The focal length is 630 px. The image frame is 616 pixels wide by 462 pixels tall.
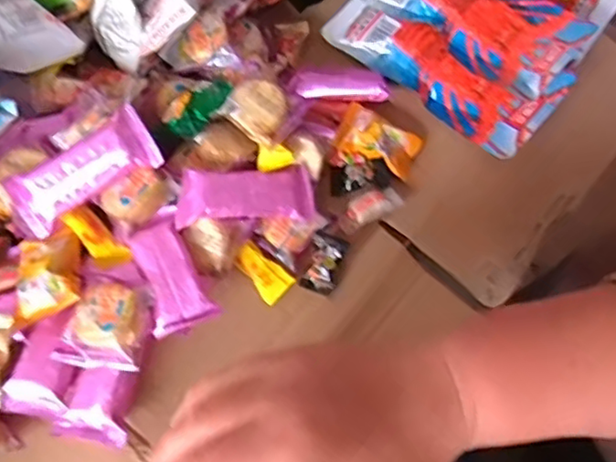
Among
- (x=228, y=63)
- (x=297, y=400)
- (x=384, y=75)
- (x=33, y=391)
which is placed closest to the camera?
(x=297, y=400)

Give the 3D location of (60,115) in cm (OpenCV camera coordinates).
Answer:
(-18.2, -8.7, 47.0)

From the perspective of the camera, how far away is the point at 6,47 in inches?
17.54

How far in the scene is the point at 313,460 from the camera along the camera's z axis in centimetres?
28.0

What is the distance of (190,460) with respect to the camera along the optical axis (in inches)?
11.56

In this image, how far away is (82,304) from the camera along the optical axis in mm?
412

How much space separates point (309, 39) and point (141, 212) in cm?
21.7

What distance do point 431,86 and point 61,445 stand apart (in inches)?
14.61

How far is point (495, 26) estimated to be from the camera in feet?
1.640

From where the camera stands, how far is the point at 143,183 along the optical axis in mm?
442

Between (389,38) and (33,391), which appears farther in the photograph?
(389,38)

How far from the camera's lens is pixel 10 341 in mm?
417

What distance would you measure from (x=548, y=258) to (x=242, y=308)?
2.102 feet

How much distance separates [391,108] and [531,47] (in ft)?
0.410

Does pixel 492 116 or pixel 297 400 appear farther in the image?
pixel 492 116

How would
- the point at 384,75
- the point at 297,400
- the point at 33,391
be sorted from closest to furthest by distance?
1. the point at 297,400
2. the point at 33,391
3. the point at 384,75

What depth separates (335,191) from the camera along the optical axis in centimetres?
48.8

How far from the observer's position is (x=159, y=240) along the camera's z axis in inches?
17.13

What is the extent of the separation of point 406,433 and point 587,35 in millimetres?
365

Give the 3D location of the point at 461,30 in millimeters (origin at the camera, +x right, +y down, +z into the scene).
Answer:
(127, -166, 497)

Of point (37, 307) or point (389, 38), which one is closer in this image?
point (37, 307)

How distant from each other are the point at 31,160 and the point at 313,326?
8.88 inches

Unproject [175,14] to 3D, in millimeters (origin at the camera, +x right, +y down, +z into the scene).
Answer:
(-93, -156, 440)
